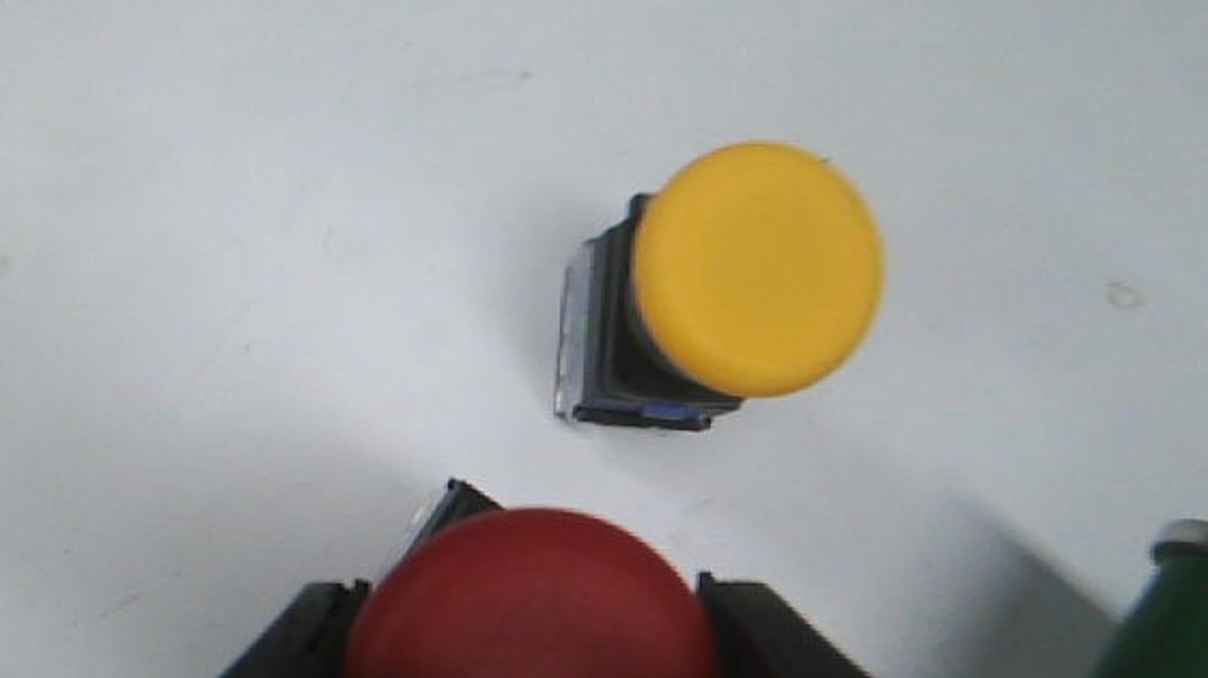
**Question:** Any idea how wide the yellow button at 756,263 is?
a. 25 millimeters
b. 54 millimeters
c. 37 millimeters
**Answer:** c

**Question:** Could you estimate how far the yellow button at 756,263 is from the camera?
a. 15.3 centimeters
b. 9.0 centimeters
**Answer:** a

